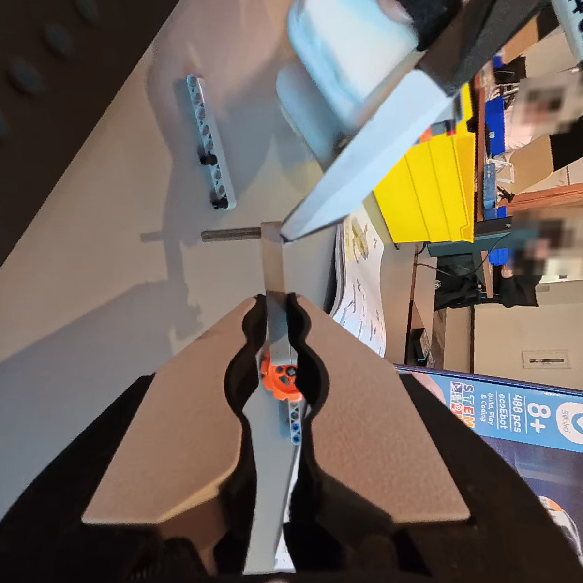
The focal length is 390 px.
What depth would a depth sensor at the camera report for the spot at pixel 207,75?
Its depth is about 24.2 cm.
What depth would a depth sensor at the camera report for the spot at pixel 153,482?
Its depth is about 6.6 cm.
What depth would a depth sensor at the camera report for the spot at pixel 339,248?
Its depth is about 37.7 cm.
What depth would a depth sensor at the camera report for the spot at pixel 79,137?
Its depth is about 14.4 cm.
